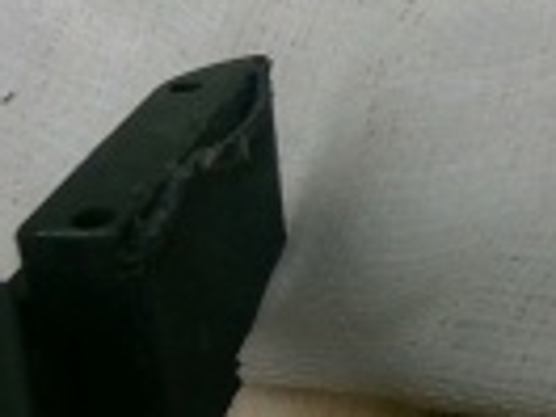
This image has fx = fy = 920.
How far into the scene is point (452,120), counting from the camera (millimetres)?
About 101mm.
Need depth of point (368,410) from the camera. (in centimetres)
About 10.8cm.
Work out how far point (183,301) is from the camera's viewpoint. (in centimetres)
About 7.8cm.
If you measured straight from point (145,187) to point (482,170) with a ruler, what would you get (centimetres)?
About 3.8cm.
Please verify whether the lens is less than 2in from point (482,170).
No.
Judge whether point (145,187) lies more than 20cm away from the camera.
No.
